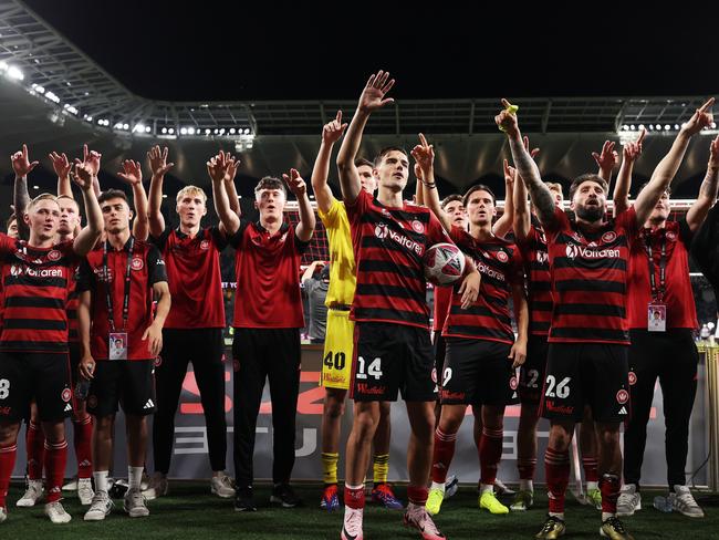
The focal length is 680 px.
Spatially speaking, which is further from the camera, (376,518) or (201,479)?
(201,479)

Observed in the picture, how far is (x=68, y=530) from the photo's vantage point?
13.6 ft

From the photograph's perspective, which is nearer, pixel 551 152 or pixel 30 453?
pixel 30 453

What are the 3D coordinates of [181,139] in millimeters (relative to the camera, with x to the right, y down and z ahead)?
(-6265, -4587, 23922)

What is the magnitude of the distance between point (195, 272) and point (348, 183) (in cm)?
205

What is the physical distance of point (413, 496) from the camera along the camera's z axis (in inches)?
160

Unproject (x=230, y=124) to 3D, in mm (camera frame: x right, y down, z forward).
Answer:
(-4625, -5220, 24328)

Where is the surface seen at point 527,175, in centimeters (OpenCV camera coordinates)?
(104, -59, 423)

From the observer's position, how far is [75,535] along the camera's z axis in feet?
13.3

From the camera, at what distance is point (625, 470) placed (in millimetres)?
4973

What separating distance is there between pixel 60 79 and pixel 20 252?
1742 centimetres

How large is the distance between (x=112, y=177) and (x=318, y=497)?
22.8 metres

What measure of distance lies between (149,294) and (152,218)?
0.73m

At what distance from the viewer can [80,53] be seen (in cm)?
1881

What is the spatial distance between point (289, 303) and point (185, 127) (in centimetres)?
2053

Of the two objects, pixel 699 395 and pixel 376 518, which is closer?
pixel 376 518

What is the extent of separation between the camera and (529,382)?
5.09 metres

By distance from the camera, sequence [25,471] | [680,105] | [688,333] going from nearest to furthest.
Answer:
[688,333] → [25,471] → [680,105]

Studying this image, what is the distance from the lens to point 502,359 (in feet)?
15.9

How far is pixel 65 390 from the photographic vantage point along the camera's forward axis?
14.9 feet

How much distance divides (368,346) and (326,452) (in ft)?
5.11

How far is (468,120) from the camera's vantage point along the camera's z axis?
76.3ft

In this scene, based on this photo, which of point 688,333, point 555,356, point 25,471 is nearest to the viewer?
point 555,356
